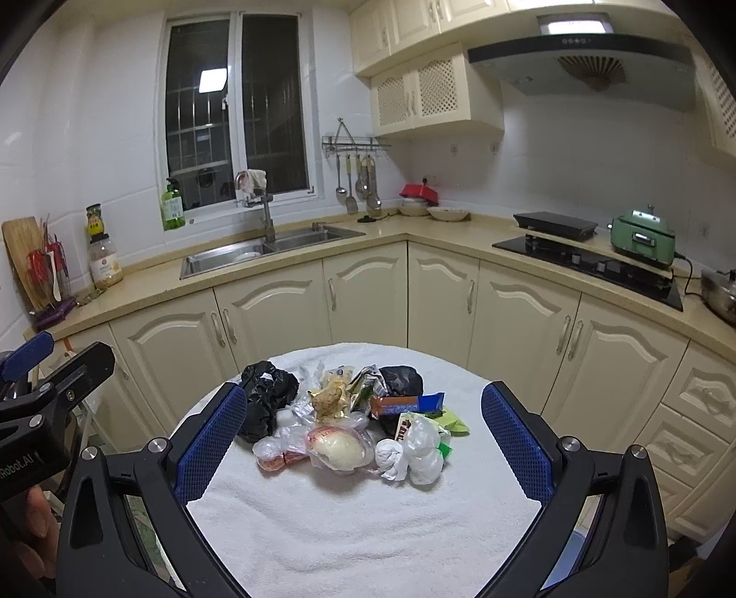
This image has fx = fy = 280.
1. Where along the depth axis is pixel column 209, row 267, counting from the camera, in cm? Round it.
I'd estimate 103 centimetres.
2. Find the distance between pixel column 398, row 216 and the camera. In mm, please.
1759 millimetres or so.
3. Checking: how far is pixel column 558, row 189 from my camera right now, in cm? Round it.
About 105 centimetres.
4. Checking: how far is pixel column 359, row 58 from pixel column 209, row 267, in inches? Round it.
Around 60 inches.
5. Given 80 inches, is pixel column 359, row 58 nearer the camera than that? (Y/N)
Y.
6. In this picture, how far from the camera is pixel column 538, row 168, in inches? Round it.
About 43 inches.
